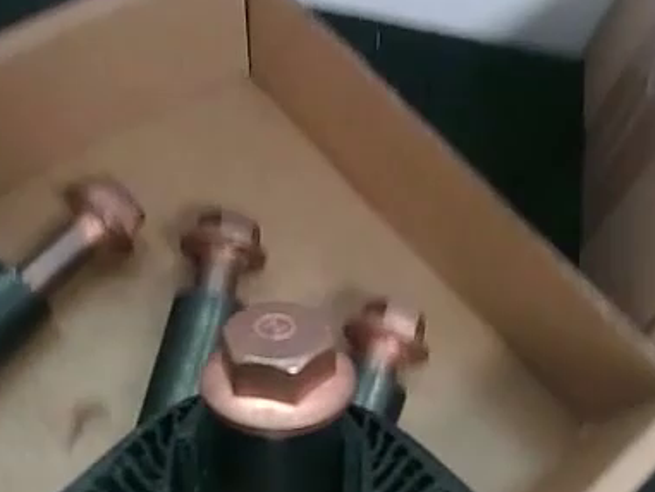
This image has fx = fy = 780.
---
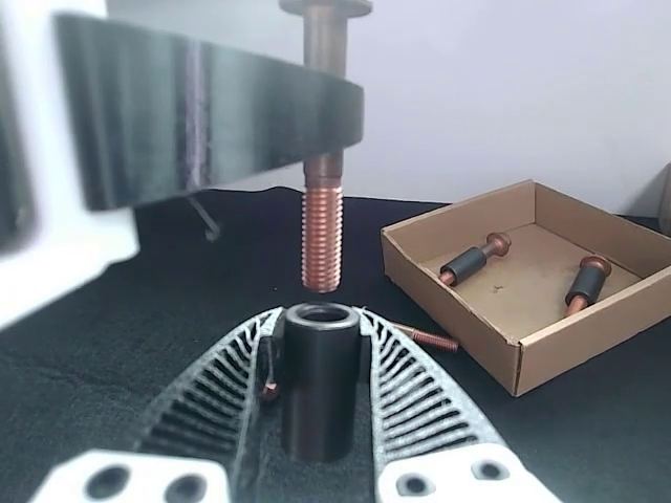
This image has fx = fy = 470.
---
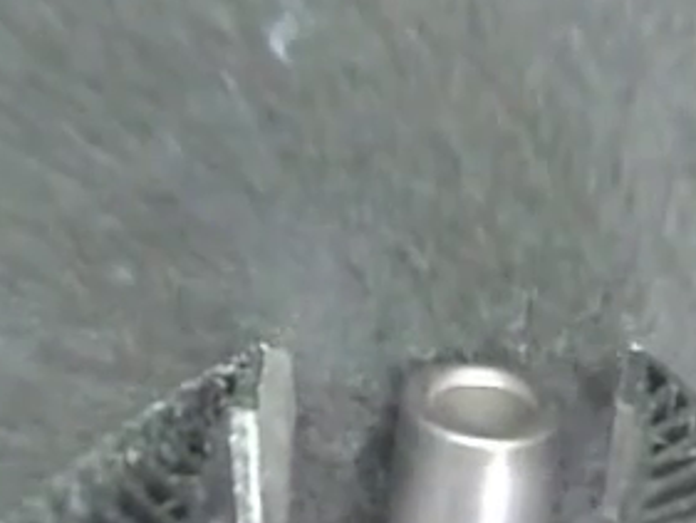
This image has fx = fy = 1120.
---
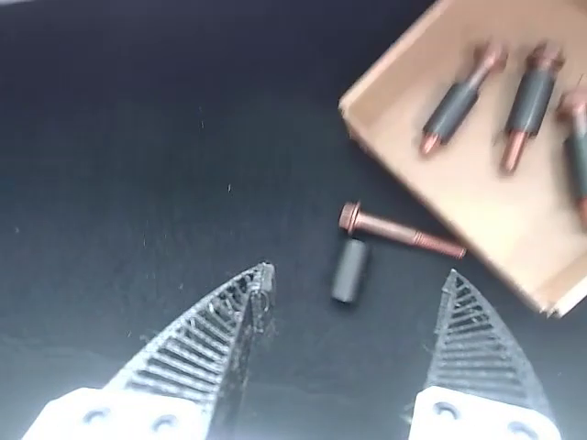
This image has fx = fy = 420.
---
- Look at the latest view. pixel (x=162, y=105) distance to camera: 321 mm
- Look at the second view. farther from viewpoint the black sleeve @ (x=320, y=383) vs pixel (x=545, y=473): pixel (x=545, y=473)
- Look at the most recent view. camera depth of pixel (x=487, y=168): 240 mm
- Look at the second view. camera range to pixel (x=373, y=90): 451 mm
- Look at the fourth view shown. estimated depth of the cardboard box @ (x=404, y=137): 258 mm
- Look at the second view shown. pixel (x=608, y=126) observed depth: 390 mm
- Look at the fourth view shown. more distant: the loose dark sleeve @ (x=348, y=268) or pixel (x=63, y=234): pixel (x=63, y=234)
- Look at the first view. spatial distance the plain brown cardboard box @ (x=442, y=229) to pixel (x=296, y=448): 97 mm
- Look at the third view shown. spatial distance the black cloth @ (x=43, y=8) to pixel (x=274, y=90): 27 mm
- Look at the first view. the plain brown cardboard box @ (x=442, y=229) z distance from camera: 198 mm
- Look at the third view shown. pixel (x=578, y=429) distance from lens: 141 mm
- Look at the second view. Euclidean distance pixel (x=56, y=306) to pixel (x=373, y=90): 342 mm
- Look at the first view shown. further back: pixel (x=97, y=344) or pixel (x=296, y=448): pixel (x=97, y=344)
